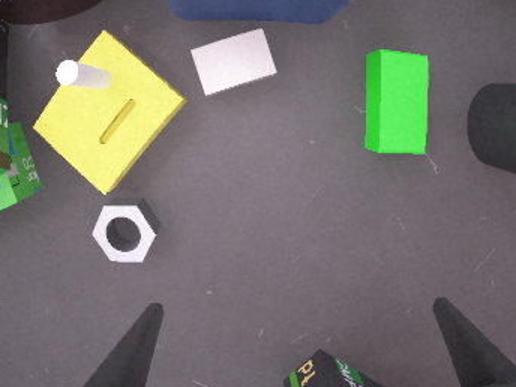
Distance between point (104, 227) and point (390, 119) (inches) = 6.3
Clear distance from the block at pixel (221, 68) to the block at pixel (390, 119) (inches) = 2.1
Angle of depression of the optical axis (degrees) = 75
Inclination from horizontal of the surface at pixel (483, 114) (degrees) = 90
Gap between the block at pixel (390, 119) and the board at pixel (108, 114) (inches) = 3.9
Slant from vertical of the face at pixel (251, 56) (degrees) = 90
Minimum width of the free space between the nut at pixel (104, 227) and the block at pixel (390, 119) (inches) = 4.9
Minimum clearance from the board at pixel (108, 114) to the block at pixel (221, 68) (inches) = 0.4
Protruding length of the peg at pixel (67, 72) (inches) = 1.6
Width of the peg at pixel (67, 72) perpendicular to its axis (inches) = 0.4
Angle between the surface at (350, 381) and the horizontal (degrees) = 90
